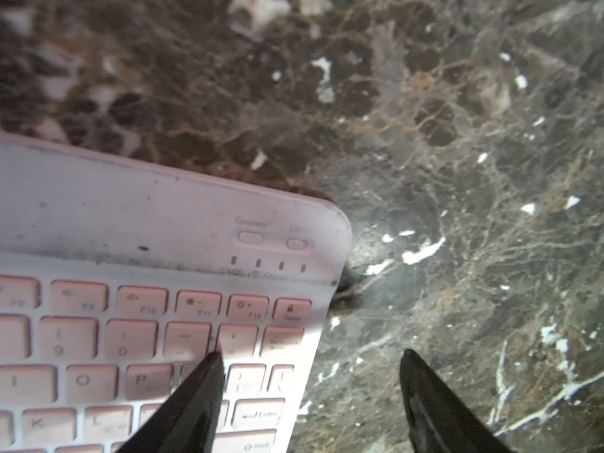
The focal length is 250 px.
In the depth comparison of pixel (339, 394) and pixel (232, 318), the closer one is pixel (232, 318).
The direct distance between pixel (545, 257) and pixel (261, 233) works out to 6.0 inches.
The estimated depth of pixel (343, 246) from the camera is 3.8 inches.
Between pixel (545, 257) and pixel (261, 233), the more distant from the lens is pixel (545, 257).
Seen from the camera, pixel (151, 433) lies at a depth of 2.5 inches.
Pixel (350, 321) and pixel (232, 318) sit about 2.1 inches from each other.
